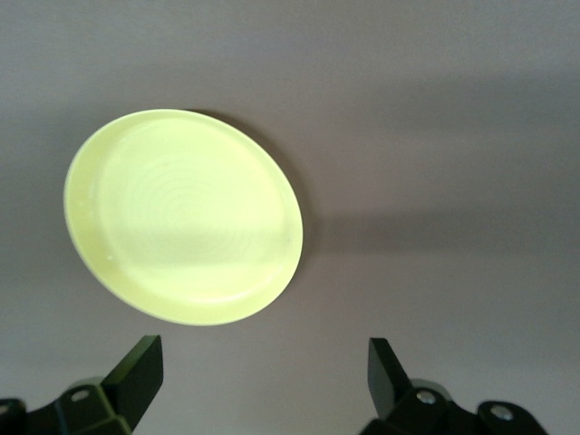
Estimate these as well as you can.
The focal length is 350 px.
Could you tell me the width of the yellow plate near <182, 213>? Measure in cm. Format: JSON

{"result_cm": 18.7}

